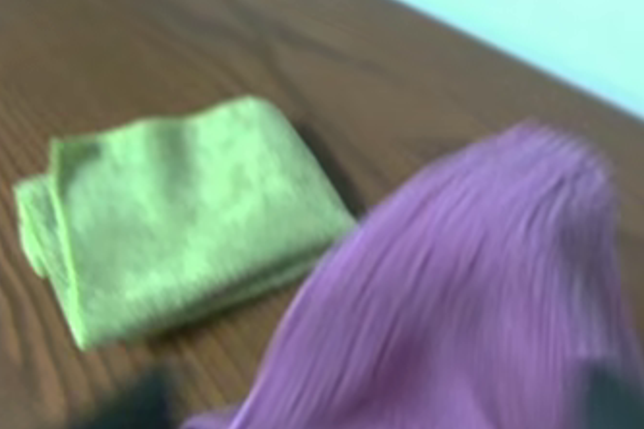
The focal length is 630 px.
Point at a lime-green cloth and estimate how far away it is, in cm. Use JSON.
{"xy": [182, 211], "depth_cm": 33.1}
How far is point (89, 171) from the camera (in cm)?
33.4
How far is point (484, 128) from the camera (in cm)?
38.6
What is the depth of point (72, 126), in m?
0.452
